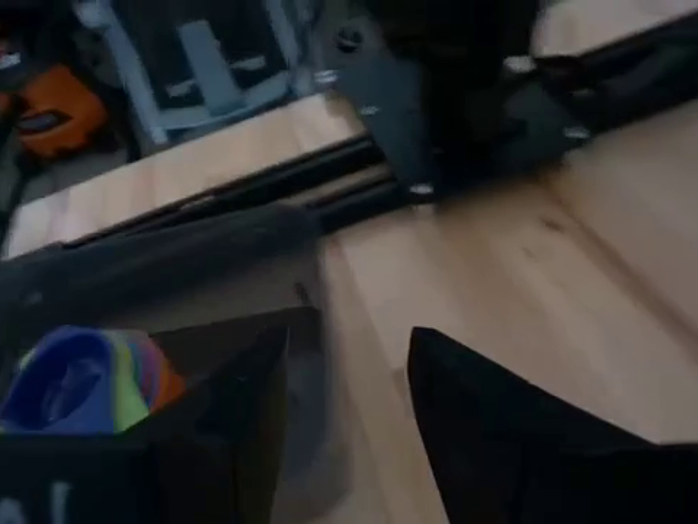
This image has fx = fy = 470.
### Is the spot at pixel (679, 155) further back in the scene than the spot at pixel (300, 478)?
yes

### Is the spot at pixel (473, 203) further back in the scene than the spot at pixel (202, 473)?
yes

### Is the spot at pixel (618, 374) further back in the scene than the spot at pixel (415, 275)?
no

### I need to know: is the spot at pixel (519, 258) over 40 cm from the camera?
no

